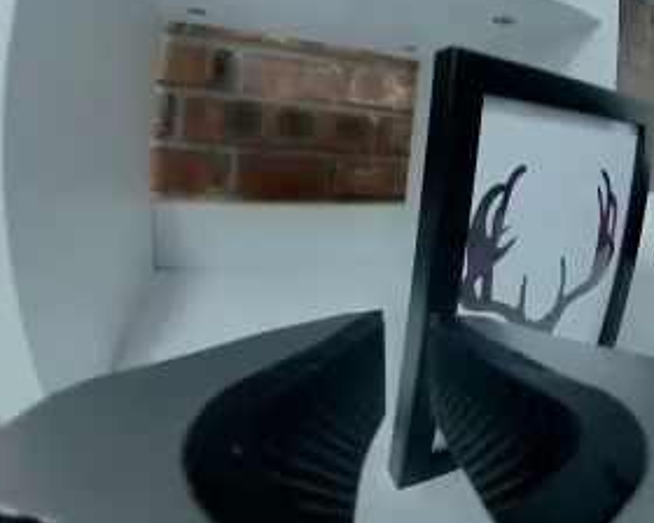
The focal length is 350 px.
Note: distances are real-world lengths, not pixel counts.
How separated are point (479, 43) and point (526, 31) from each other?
47mm

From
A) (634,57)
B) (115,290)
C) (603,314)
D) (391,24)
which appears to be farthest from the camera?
(634,57)

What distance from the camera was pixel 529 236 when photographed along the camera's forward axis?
136 mm

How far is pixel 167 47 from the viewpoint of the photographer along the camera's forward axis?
33.4 centimetres

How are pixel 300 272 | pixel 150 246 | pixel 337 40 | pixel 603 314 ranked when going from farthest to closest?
1. pixel 300 272
2. pixel 150 246
3. pixel 337 40
4. pixel 603 314

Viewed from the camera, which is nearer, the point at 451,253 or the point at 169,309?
the point at 451,253

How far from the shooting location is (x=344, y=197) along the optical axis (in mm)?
453

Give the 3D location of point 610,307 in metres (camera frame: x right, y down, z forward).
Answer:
(0.157, 0.038, 0.170)

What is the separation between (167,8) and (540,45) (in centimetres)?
27.0

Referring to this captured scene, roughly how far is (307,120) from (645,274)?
50.0 centimetres

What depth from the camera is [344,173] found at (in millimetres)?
441

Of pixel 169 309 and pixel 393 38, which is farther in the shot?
pixel 169 309

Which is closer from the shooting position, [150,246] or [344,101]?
[150,246]

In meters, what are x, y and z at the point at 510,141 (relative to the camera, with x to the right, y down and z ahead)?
(0.070, -0.043, 0.118)

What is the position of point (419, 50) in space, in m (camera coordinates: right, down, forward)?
(0.077, -0.183, 0.264)

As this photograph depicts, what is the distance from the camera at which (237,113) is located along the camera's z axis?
0.38 meters

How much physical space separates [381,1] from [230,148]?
0.917 ft

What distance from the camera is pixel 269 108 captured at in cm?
38.8

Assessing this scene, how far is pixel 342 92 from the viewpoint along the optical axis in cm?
39.8

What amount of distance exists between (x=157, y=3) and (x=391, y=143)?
31.9cm

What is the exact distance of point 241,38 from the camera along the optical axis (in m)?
0.35

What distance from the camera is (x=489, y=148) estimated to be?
11.7 cm

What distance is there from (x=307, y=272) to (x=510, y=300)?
0.832 ft
